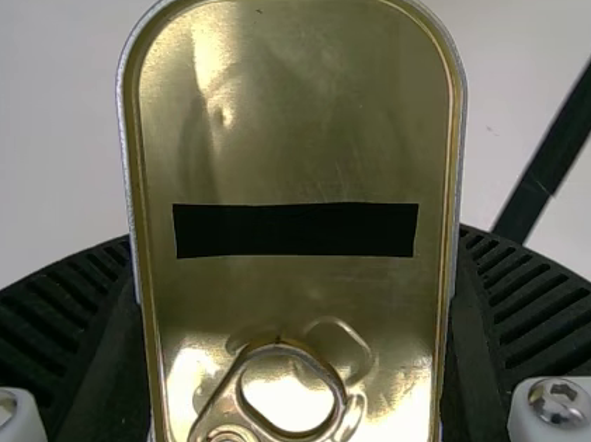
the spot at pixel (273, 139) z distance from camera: 3.4 inches
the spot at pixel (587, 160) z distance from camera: 10.1 inches
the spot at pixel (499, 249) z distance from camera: 4.0 inches
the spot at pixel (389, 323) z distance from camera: 3.6 inches
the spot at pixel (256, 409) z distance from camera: 3.8 inches
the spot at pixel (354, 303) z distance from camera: 3.6 inches
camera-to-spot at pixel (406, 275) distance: 3.6 inches
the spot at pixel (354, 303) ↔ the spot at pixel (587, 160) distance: 8.4 inches
